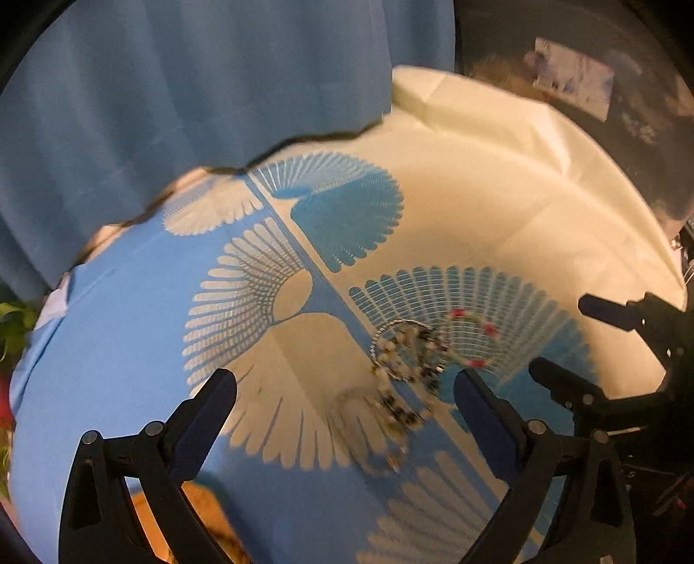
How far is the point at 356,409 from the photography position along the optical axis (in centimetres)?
17.2

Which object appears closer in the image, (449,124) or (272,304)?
(272,304)

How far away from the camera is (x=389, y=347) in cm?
19.6

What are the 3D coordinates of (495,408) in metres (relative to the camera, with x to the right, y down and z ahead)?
(0.050, 0.038, 0.073)

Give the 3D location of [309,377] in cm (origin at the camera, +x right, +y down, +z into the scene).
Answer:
(-2.6, 6.1, 18.9)

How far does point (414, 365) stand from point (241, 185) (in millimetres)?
348

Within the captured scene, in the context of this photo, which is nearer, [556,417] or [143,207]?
[556,417]

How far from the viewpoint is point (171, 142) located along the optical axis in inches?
12.31

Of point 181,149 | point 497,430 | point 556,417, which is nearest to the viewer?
point 497,430

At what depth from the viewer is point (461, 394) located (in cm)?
9.8

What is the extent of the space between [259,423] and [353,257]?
0.166m

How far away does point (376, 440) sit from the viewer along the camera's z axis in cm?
15.8

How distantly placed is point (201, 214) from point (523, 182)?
0.476 metres

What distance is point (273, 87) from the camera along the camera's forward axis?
29.3 cm

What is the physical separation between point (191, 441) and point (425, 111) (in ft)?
1.791

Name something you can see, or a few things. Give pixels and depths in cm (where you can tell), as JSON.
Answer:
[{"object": "blue curtain", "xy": [195, 87], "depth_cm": 24.2}, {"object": "silver ring", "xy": [406, 349]}, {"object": "patterned cloth", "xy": [130, 304], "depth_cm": 25.4}, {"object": "blurred beaded chain", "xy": [399, 412]}]

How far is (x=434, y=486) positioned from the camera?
134mm

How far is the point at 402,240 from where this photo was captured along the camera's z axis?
0.846ft
